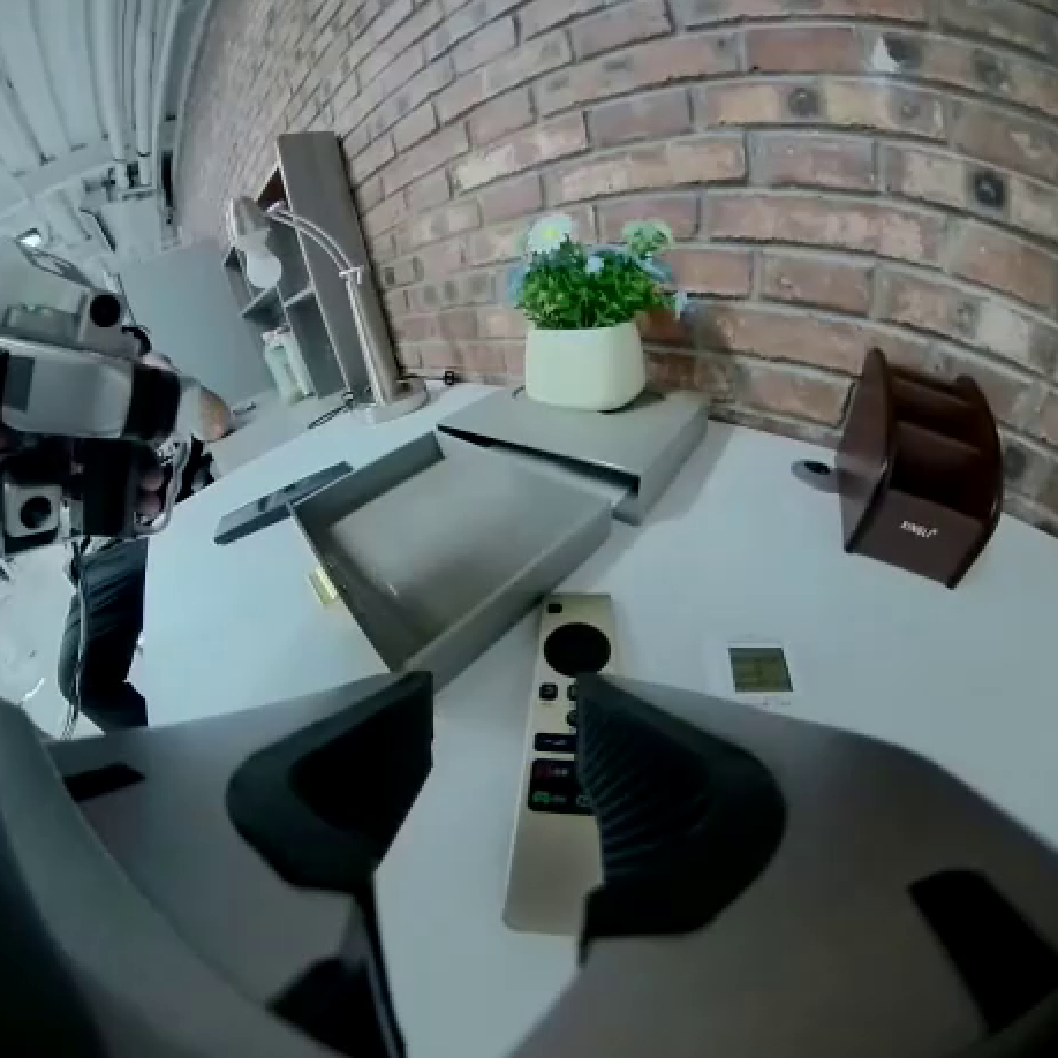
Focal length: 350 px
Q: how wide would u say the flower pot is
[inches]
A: 2.9
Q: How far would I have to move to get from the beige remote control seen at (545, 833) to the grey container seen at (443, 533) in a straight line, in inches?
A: 8.8
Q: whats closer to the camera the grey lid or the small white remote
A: small white remote
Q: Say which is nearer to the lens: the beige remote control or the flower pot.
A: beige remote control
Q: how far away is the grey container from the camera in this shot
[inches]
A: 11.5
